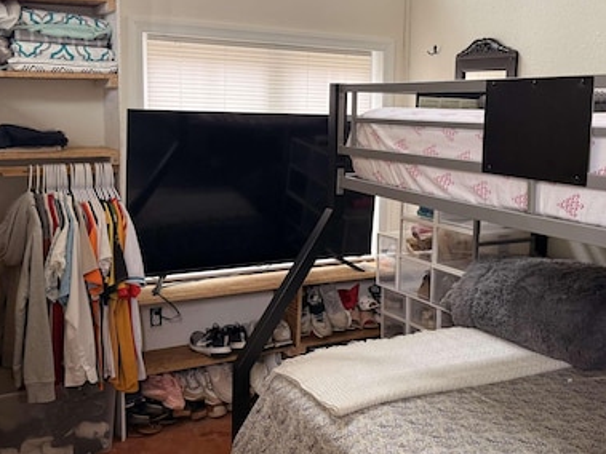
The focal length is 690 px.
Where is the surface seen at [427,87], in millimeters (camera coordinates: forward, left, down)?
(2006, -372, -417)

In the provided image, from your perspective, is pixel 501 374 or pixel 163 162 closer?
pixel 501 374

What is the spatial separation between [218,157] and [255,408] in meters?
1.33

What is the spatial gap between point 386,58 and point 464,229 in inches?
53.1

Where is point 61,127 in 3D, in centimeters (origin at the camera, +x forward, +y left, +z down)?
(318, 109, -46)

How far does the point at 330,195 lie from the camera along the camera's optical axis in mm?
2555

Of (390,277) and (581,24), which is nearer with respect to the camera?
(581,24)

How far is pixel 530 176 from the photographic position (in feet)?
5.44

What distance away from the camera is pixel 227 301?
3.56m

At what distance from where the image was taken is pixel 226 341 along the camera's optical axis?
342 centimetres

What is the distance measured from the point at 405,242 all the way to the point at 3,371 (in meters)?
1.94

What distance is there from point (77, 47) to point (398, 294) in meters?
1.90

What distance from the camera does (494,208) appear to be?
184 centimetres

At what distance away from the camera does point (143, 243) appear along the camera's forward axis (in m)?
3.27

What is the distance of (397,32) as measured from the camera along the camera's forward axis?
155 inches

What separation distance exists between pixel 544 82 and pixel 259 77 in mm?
2251

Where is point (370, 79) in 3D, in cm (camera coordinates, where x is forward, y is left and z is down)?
(398, -40, -87)

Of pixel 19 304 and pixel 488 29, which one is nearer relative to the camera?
pixel 19 304

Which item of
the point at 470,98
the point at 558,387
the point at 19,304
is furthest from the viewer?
the point at 470,98

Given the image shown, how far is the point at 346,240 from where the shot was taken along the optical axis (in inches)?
150

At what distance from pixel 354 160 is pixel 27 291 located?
1.40 metres

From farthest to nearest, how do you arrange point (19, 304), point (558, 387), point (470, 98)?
point (470, 98) → point (19, 304) → point (558, 387)

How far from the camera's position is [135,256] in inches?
117
